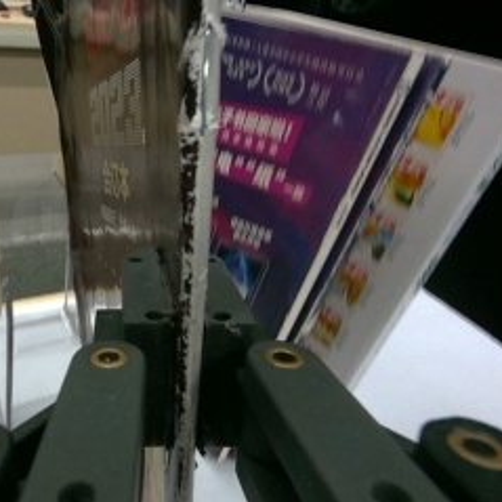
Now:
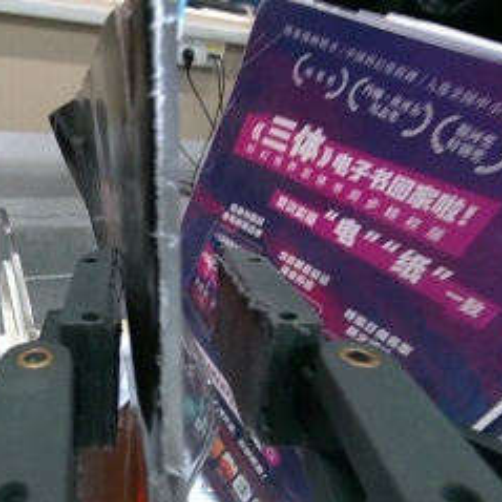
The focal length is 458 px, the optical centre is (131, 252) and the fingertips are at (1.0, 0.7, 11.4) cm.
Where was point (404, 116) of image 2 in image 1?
[247, 73]
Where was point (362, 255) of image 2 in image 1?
[235, 178]
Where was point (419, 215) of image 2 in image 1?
[262, 140]
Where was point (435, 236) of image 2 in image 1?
[273, 152]
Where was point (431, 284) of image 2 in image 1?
[275, 187]
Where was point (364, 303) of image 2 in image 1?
[241, 210]
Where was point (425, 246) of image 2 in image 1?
[268, 161]
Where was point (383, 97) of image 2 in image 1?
[233, 62]
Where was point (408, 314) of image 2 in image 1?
[266, 210]
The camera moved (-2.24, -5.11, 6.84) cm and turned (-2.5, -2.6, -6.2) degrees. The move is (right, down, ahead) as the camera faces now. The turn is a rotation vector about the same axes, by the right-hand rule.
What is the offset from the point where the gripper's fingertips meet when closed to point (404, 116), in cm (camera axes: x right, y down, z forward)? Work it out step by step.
Match in image 1: (247, 73)
Lens distortion: small
Without the rotation = (247, 73) rotated by (2.5, 2.6, 6.2) degrees = (292, 62)
Disparity in x = 292 - 404 = -112 px
Pixels from centre = 292 - 131 = 161 px
Depth = (focal length * move right - pixels from centre * move ahead) / disparity = (458 * (-2.24) - 161 * 6.84) / (-112) = (-1025.92 - 1101.24) / (-112) = -2127.16 / (-112) = 19.0 cm
Right of the camera = (x - centre x) * depth / focal length = (404 - 131) * 19.0 / 458 = 11.3 cm
Down from the camera = (y - centre y) * depth / focal length = (116 - 252) * 19.0 / 458 = -5.6 cm
Offset = (right, down, depth) - fingertips = (11.3, -5.6, 19.0) - (1.0, 0.7, 11.4) = (10.3, -6.3, 7.6) cm
Between the fingers? no
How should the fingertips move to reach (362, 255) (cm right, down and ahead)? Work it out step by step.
Match in image 1: (235, 178)
Lens distortion: small
Without the rotation = (235, 178) rotated by (2.5, 2.6, 6.2) degrees = (267, 169)
Disparity in x = 267 - 362 = -95 px
Pixels from centre = 267 - 131 = 136 px
Depth = (focal length * move right - pixels from centre * move ahead) / disparity = (458 * (-2.24) - 136 * 6.84) / (-95) = (-1025.92 - 930.24) / (-95) = -1956.16 / (-95) = 20.6 cm
Right of the camera = (x - centre x) * depth / focal length = (362 - 131) * 20.6 / 458 = 10.4 cm
Down from the camera = (y - centre y) * depth / focal length = (255 - 252) * 20.6 / 458 = 0.1 cm
Offset = (right, down, depth) - fingertips = (10.4, 0.1, 20.6) - (1.0, 0.7, 11.4) = (9.4, -0.6, 9.2) cm
Between the fingers? no
